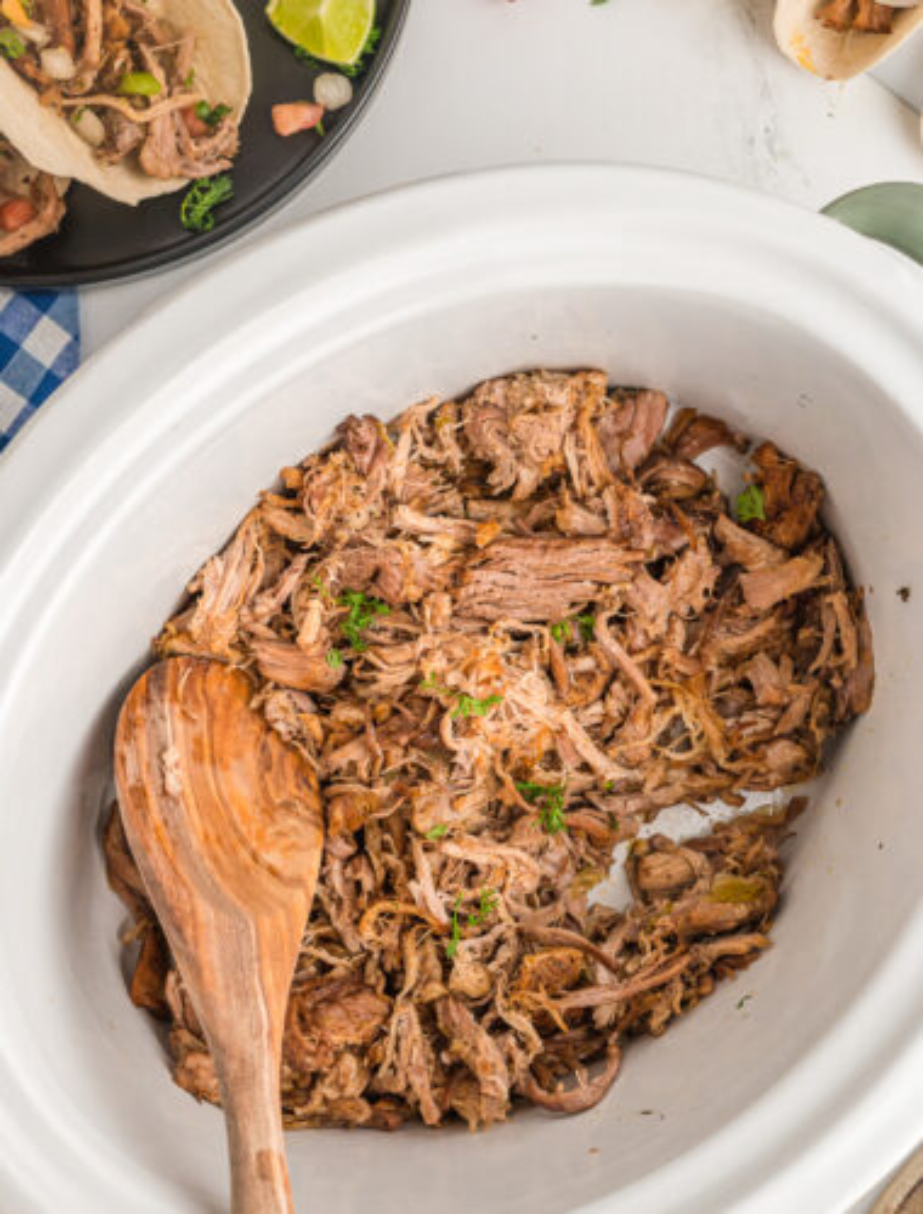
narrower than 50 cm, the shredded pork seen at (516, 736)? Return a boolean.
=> True
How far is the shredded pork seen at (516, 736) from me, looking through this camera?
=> Approximately 47.2 cm.
